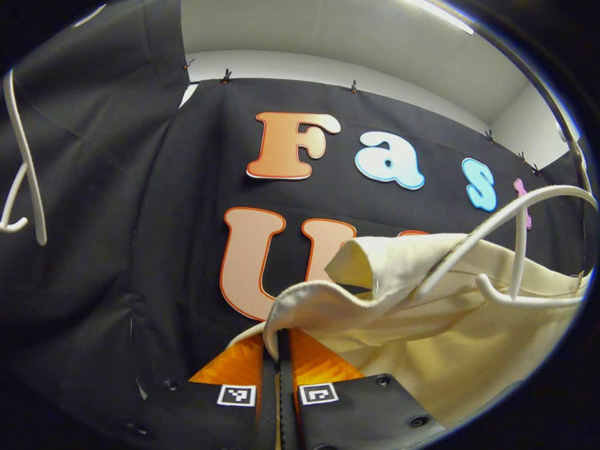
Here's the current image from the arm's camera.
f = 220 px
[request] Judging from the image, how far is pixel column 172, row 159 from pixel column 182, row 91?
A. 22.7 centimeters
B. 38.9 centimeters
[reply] B
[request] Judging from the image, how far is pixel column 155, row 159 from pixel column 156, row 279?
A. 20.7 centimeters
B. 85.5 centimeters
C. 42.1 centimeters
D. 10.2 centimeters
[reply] C
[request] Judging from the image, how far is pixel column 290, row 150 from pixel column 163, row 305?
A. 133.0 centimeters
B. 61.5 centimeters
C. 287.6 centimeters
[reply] B
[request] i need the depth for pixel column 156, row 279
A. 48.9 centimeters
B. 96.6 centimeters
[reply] A
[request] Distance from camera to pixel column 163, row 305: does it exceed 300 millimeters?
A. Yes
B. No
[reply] A
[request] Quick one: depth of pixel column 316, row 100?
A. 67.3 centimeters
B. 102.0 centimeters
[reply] A
